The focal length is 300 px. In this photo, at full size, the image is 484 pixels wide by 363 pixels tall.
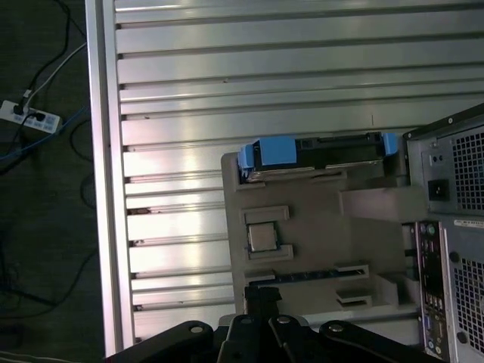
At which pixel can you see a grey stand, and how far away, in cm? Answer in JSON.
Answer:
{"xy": [303, 227], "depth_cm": 37.0}

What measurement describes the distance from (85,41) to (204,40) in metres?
1.092

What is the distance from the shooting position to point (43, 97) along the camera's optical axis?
1204 millimetres

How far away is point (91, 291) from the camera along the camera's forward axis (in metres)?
1.177

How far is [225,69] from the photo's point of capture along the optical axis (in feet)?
1.264

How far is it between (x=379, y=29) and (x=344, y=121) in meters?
0.133

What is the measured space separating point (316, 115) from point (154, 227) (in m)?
0.250

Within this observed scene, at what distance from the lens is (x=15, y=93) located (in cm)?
120.5

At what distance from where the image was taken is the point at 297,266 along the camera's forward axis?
1.206 ft

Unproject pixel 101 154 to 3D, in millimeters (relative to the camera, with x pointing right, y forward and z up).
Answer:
(-175, 374, 40)

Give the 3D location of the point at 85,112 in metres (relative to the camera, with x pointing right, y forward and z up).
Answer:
(-0.627, 1.204, 0.298)

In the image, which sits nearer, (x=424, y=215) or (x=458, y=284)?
(x=424, y=215)

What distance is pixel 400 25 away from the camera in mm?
393

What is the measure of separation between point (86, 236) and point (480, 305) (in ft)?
4.056

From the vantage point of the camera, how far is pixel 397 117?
38.7 cm

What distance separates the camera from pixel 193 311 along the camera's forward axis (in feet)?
1.219

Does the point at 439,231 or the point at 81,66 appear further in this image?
the point at 81,66

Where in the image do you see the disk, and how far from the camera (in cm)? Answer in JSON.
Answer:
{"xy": [317, 156], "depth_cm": 22.5}

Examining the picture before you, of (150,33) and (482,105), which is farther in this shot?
(150,33)
